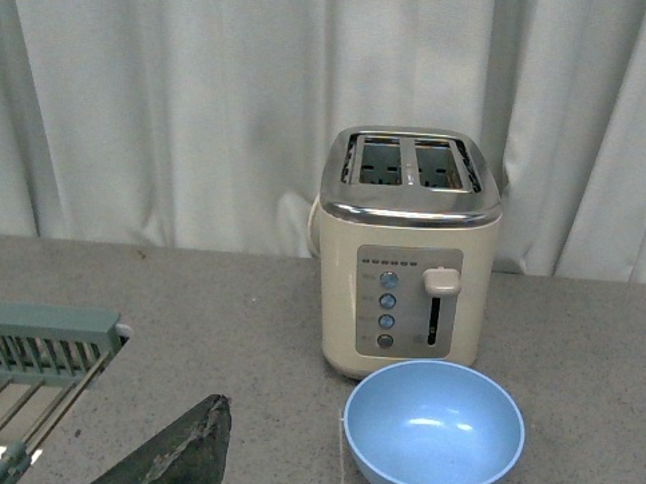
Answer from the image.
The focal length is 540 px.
**Question:** In the approach direction, what's the distance between the fingertips and the blue bowl at pixel column 434, row 429? Give it in centimetres. Use a full sentence.
**Answer:** Along where the gripper points, the separation between its tips and the blue bowl at pixel column 434, row 429 is 26.9 cm.

